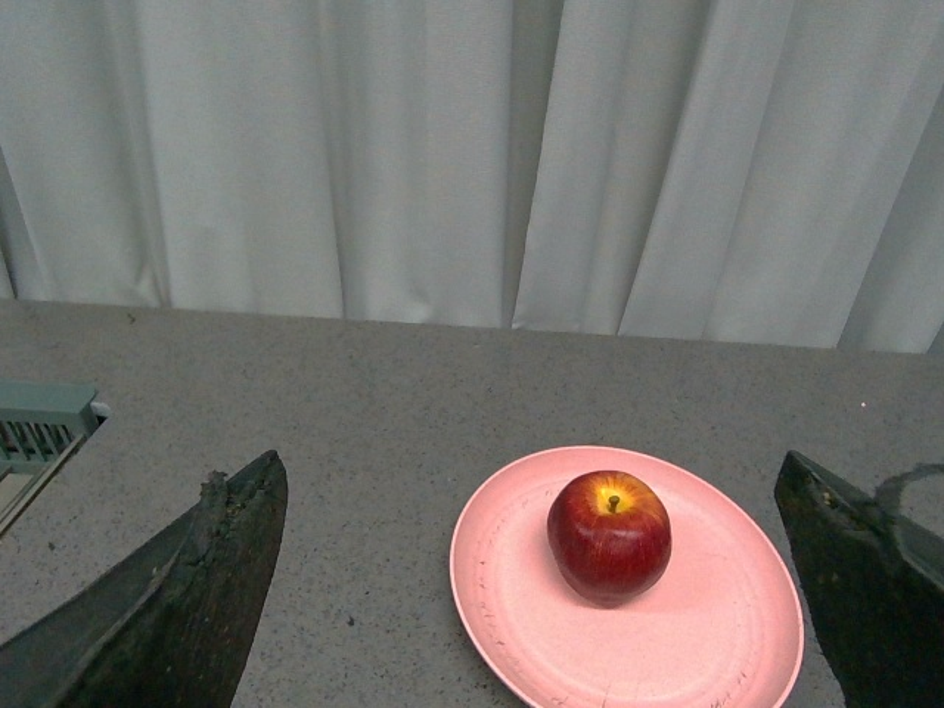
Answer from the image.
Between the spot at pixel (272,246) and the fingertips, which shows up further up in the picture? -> In the picture, the spot at pixel (272,246) appears further up.
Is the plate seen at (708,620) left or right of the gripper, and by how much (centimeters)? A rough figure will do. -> Roughly 15 cm right.
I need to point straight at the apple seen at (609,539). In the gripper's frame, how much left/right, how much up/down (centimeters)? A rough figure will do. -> It's 7 cm right and 20 cm down in the gripper's frame.
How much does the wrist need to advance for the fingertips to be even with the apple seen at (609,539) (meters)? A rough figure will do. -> The apple seen at (609,539) is 0.17 m ahead.
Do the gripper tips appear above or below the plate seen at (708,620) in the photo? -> In the photo, the gripper tips are above the plate seen at (708,620).
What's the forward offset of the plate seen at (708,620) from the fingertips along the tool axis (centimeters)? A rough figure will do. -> 17 cm in the pointing direction.
